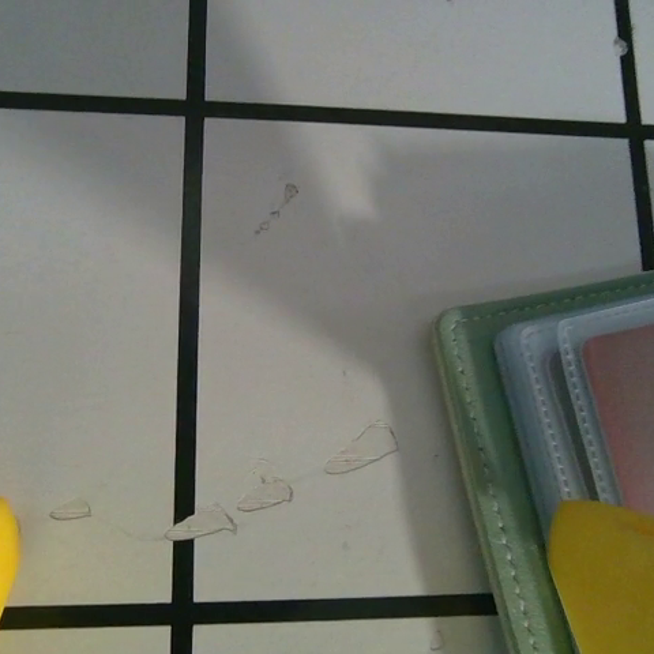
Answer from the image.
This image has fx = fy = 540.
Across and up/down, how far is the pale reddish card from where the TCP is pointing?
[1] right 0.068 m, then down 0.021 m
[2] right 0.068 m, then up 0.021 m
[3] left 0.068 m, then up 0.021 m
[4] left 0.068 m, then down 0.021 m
2

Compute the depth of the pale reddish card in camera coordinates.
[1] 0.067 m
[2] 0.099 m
2

